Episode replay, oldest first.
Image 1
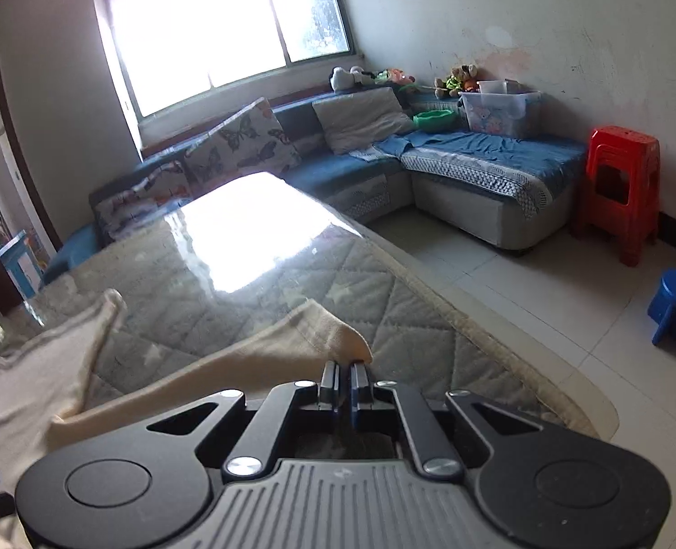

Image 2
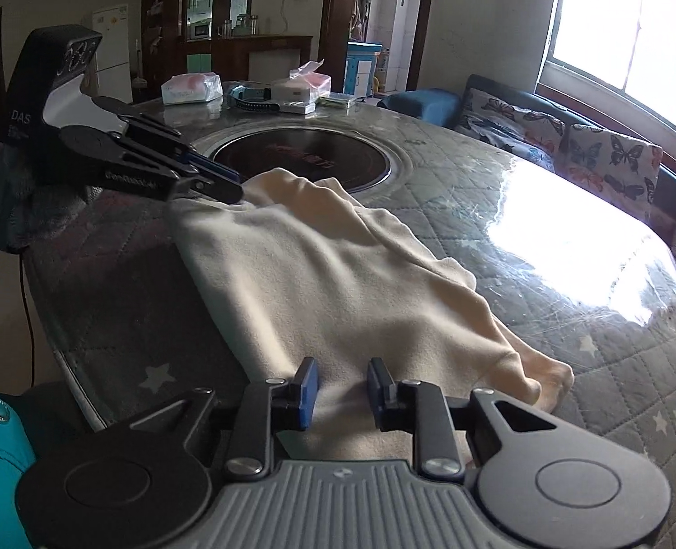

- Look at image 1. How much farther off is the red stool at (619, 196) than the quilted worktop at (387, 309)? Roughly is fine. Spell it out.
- Eighty-one centimetres
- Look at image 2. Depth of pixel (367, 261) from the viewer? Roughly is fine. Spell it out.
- Twenty-one centimetres
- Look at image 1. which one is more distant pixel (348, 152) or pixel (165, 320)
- Pixel (348, 152)
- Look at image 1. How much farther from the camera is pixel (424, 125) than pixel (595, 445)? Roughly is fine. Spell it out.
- One hundred seventy-seven centimetres
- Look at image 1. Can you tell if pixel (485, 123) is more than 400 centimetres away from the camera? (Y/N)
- N
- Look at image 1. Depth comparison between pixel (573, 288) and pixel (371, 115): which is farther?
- Pixel (371, 115)
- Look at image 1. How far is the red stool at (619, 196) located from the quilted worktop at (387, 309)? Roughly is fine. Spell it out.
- One hundred forty-seven centimetres
